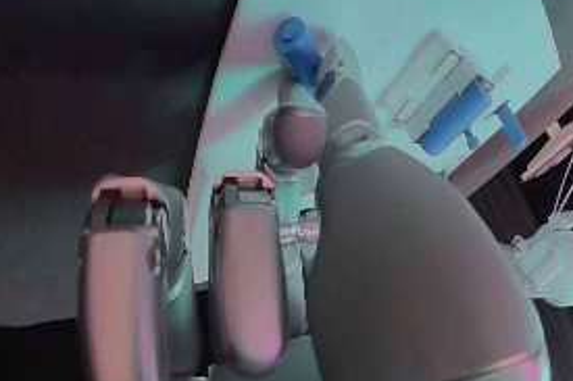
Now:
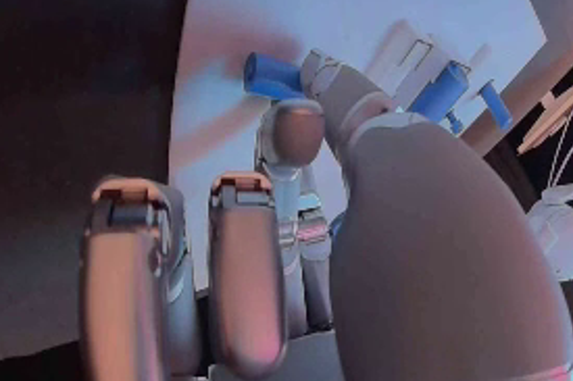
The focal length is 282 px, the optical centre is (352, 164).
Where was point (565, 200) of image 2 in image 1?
[571, 227]
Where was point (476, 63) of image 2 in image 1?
[498, 81]
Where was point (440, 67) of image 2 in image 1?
[467, 80]
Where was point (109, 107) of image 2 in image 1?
[149, 78]
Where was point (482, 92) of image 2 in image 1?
[498, 111]
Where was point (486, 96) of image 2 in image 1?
[502, 116]
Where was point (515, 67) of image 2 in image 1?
[531, 90]
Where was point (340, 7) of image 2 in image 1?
[384, 11]
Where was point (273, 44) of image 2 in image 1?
[319, 39]
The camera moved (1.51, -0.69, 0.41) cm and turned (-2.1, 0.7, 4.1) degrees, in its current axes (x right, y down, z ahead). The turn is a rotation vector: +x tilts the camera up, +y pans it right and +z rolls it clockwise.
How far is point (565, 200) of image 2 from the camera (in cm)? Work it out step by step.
Match in image 1: (571, 227)
Lens distortion: too large to triangulate
Estimated depth ≈ 34.8 cm
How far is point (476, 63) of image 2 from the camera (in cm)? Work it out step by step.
Match in image 1: (498, 81)
Lens distortion: too large to triangulate
Estimated depth ≈ 23.5 cm
